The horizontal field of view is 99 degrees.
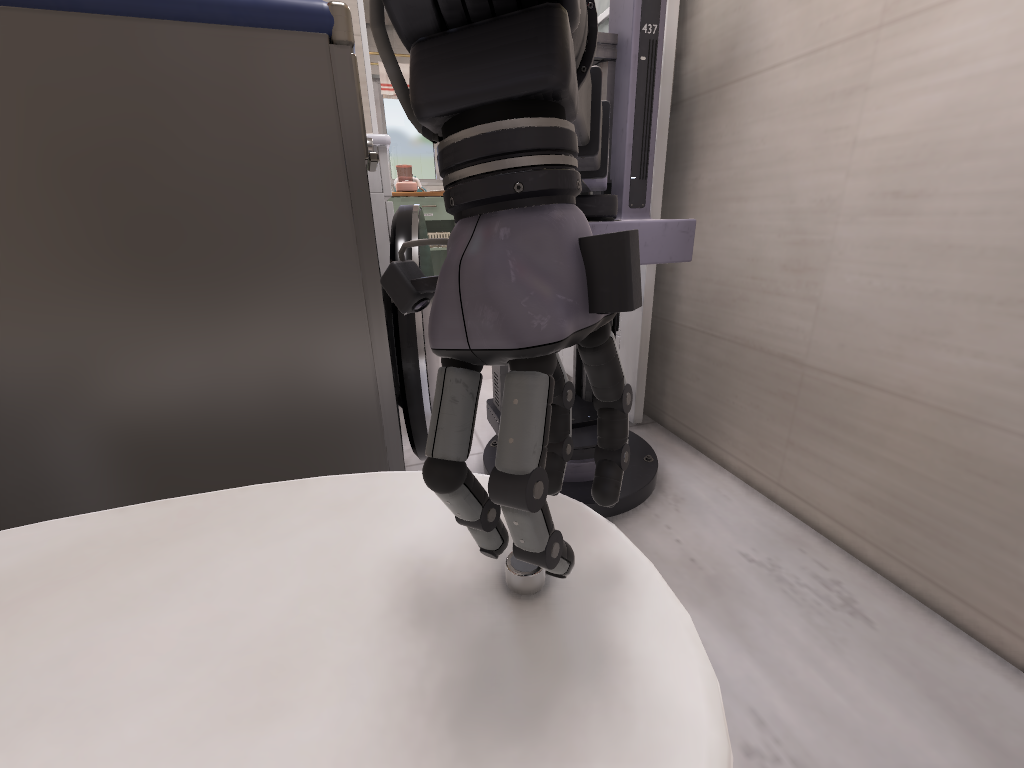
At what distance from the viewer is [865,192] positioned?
787 mm

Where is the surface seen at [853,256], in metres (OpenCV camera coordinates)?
(0.639, -0.239, 0.820)

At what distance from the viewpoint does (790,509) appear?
3.365 feet

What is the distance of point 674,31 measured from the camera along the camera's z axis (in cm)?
109.1

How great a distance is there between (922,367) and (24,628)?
3.589 feet

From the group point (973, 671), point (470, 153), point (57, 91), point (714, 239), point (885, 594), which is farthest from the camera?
point (714, 239)

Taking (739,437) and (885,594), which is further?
(739,437)

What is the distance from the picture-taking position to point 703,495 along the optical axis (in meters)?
1.102

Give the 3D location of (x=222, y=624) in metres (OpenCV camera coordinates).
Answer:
(-0.160, 0.133, 0.242)

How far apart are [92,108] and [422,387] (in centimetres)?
43.4

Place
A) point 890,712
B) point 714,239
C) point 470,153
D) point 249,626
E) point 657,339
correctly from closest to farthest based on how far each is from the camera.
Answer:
point 470,153 → point 249,626 → point 890,712 → point 714,239 → point 657,339

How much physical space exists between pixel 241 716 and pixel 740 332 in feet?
3.845

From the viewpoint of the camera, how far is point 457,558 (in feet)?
0.934

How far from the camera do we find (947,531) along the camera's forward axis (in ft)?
2.410

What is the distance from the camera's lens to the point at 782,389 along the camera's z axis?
3.295 feet

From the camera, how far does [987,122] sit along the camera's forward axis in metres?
0.625

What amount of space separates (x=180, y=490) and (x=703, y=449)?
1226mm

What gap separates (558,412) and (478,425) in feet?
4.113

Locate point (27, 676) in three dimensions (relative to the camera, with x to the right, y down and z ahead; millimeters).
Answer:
(-239, 144, 217)

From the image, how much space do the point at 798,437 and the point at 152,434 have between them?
3.802ft

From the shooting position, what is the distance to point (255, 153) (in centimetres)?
44.7

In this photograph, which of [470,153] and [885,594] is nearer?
[470,153]

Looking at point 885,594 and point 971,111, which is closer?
point 971,111
